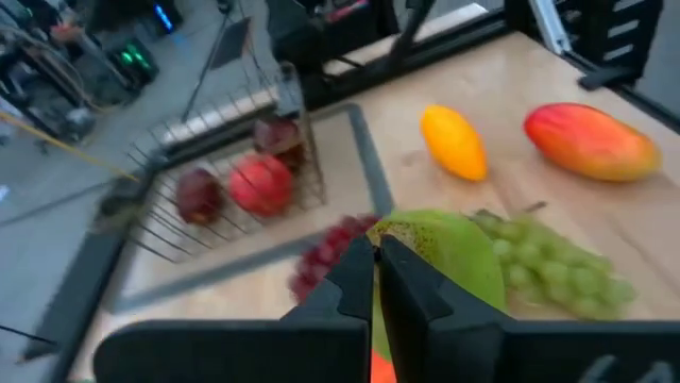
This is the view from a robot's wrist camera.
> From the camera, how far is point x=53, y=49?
150.6 in
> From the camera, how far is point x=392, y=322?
3.3 in
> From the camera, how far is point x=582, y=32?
23.2 in
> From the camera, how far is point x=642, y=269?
10.7 in
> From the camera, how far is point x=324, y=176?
19.5 in
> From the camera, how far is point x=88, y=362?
16.2 in
